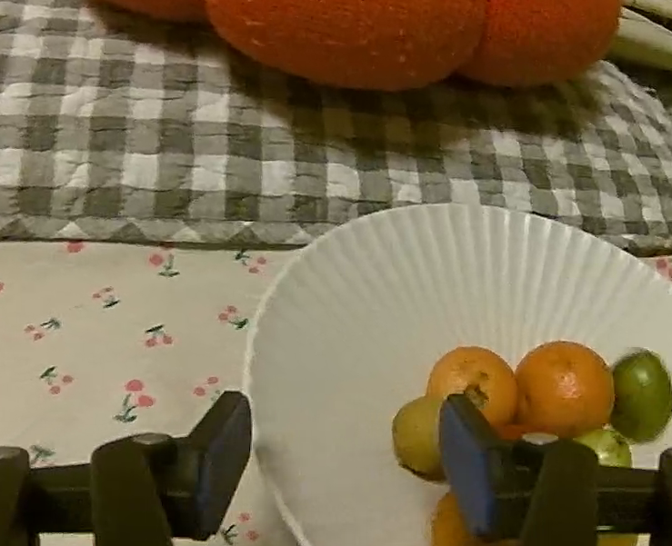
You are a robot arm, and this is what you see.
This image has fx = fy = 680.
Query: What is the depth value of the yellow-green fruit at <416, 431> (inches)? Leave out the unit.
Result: 8.6
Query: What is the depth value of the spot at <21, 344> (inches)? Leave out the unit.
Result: 9.7
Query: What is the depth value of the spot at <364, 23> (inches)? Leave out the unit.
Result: 11.0
